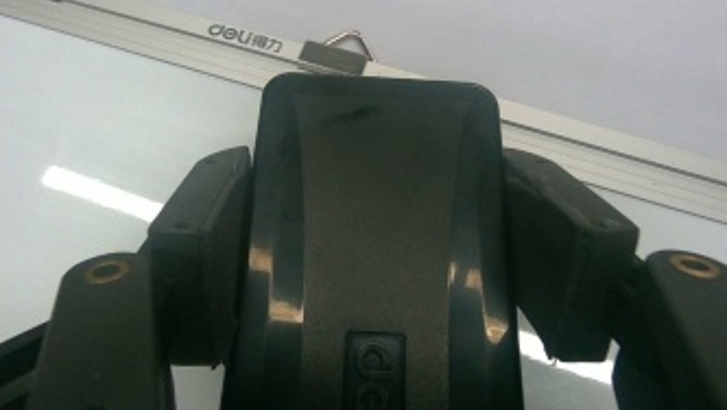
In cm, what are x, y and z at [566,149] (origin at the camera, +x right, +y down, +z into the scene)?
(5.4, -1.5, 12.9)

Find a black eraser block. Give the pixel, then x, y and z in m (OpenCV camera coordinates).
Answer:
[372, 256], at (0.001, 0.009, 0.082)

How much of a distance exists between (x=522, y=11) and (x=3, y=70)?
0.524 ft

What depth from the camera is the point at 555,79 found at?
14.8 centimetres

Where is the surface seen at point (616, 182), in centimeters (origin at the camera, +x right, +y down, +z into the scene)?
(6.6, -0.6, 12.7)

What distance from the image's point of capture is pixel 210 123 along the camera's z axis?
12.6 centimetres

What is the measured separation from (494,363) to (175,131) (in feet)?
0.317

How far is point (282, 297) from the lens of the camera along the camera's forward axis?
79 millimetres

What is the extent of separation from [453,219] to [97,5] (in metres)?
0.123

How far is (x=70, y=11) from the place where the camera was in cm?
13.4

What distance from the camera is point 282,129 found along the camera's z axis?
0.308 feet

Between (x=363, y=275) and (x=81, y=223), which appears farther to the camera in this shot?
(x=81, y=223)

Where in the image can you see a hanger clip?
(335, 51)

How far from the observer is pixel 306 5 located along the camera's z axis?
0.151 metres

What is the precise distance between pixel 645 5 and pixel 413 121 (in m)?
0.119

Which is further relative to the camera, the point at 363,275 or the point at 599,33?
the point at 599,33

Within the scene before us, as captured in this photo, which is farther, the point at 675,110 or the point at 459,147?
the point at 675,110

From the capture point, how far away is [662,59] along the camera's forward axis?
0.153 m

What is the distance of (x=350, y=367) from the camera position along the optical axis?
7.5cm
